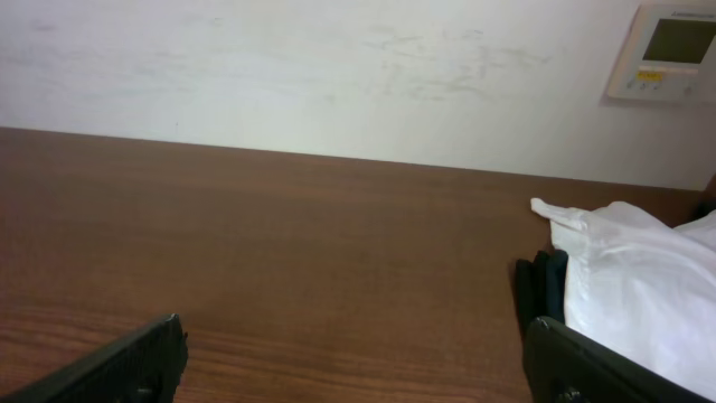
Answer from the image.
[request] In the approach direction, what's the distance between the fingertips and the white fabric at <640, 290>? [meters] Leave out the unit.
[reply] 0.194
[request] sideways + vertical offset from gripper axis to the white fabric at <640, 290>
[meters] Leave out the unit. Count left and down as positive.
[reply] (-0.259, 0.140)
